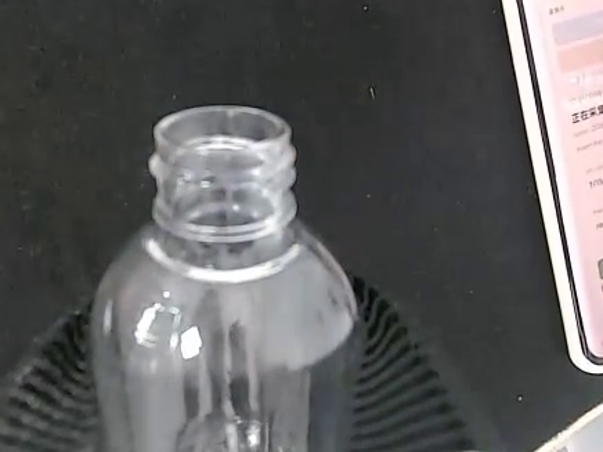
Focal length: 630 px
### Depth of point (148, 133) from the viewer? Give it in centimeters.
Depth: 18.4 cm.

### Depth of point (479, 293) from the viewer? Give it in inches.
It's about 9.1 in away.

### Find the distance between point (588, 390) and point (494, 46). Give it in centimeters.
That's roughly 13.9 cm.

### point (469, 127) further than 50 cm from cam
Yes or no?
No.

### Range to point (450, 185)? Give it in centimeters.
22.0 cm.

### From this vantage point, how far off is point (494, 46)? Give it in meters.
0.217 m, roughly.

